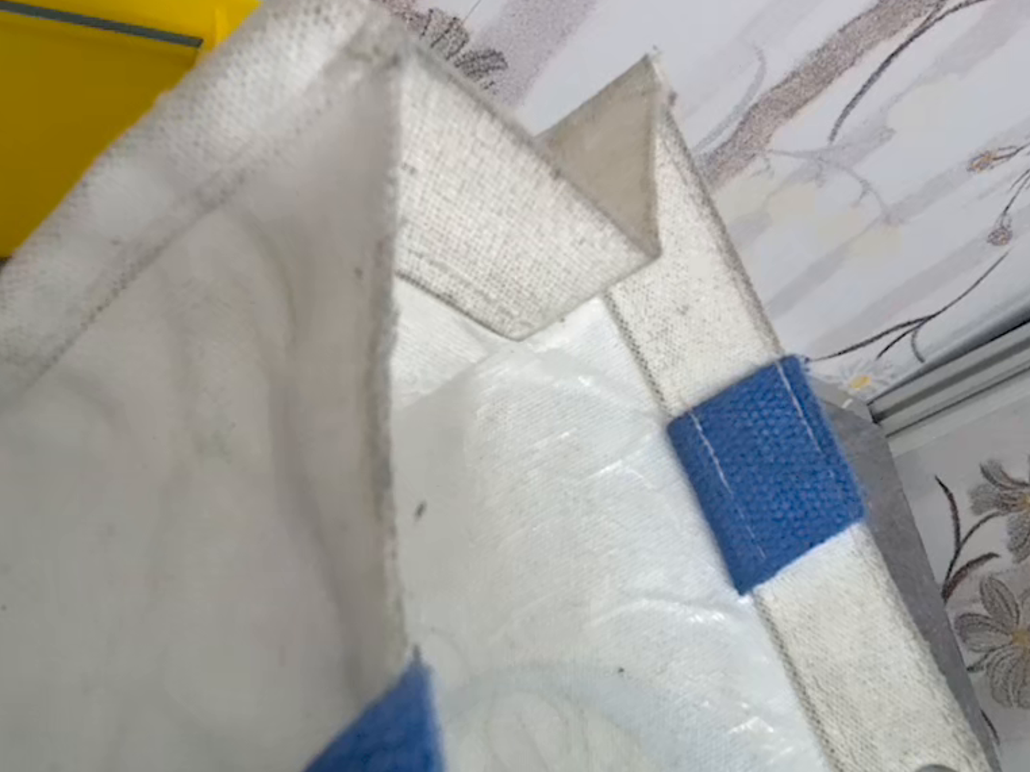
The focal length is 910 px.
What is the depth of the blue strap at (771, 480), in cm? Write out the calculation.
True size ≈ 3.9 cm
Edges: (730, 386), (803, 553)
Apparent size = √((803 − 730)² + (553 − 386)²) = 182 px
Distance = focal length × true size / apparent size = 910 × 3.9 / 182 = 19.5 cm
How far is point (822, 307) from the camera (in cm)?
76.4
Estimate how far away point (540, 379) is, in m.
0.199
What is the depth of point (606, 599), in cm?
20.5
